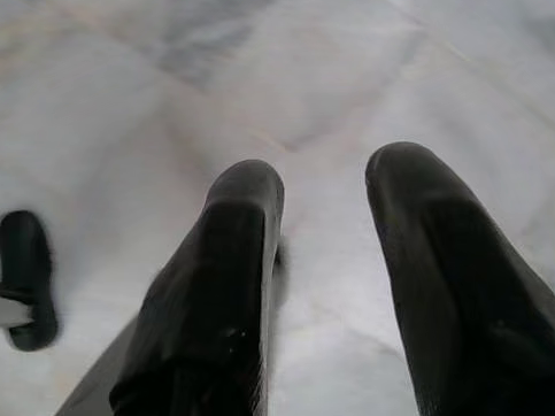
<question>More than 160 cm between the camera and point column 539, row 113? Return a boolean.</question>
<answer>False</answer>
<question>Tell me how far into the scene point column 340, row 104 sits, measured from the camera.</question>
<answer>Maybe 63.6 cm.</answer>
<question>Of the two, point column 374, row 193 and point column 29, row 261, which one is farther back?</question>
<answer>The more distant is point column 29, row 261.</answer>
<question>From where this photo was taken, how far away is point column 276, row 25?</question>
<answer>The camera is 62.5 cm from point column 276, row 25.</answer>
<question>What's the distance to point column 5, row 229 from the camera position?</question>
<answer>Roughly 62.4 cm.</answer>
<question>In the actual world, point column 539, row 113 is how far from point column 530, row 125?</question>
<answer>approx 2.2 cm</answer>
